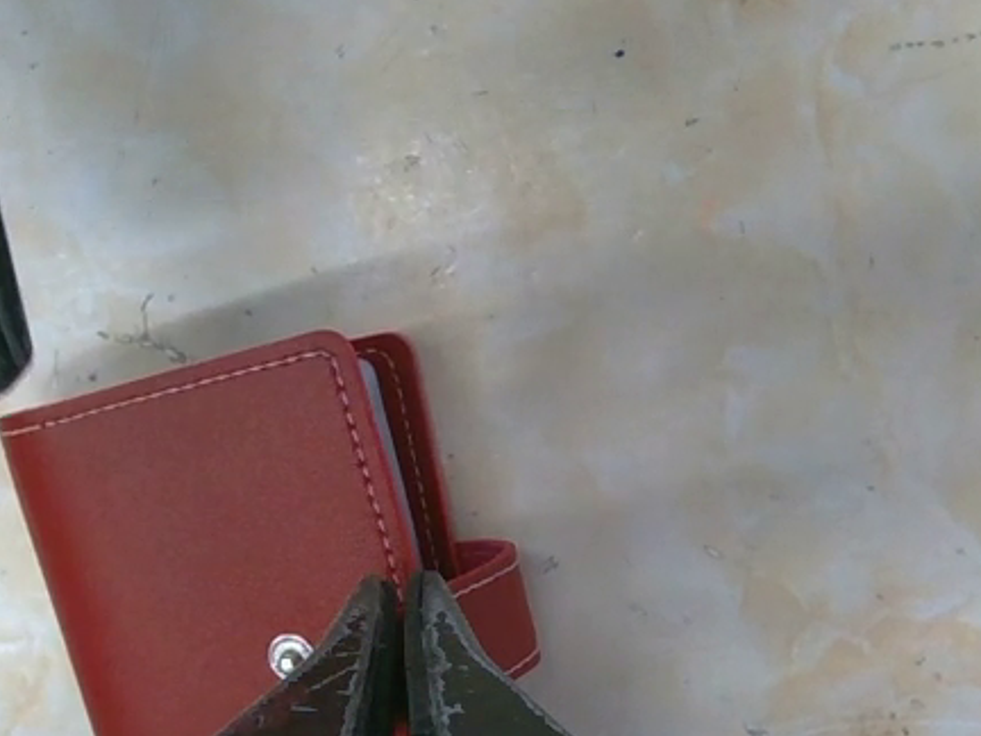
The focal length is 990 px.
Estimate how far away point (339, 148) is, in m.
0.174
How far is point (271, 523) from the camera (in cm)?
15.9
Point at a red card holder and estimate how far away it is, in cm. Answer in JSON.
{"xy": [219, 505], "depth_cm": 16.0}
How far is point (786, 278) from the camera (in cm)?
16.9
